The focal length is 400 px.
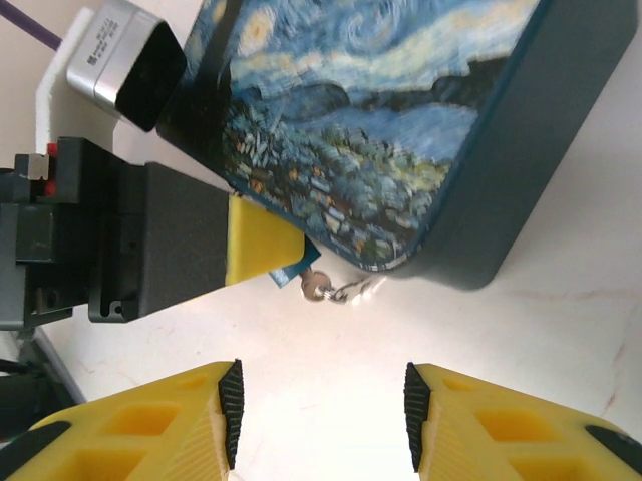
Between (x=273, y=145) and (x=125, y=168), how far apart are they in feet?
0.206

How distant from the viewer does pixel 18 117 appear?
1.870 ft

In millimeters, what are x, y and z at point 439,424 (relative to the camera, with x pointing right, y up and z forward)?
(22, -33, 70)

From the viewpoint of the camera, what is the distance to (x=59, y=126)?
15.9 cm

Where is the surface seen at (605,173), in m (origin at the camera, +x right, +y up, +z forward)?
(0.104, 0.024, 0.141)

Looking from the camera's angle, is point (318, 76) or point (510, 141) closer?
point (510, 141)

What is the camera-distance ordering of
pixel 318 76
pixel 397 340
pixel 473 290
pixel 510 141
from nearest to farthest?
pixel 510 141 < pixel 318 76 < pixel 473 290 < pixel 397 340

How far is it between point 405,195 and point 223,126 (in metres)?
0.096

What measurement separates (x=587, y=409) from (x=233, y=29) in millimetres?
205

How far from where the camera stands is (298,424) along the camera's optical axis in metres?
0.205

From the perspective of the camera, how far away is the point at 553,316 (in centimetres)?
14.3

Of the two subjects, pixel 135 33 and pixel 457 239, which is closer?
pixel 457 239

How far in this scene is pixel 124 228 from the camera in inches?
6.12

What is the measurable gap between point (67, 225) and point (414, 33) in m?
0.128

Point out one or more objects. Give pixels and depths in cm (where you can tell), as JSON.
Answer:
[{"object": "padlock", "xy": [292, 268], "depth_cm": 17.7}, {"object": "small shiny ring", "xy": [353, 291]}, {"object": "key", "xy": [314, 285], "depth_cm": 19.5}]

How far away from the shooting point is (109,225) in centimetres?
15.6

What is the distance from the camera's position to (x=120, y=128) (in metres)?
0.436

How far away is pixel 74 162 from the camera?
13.4cm
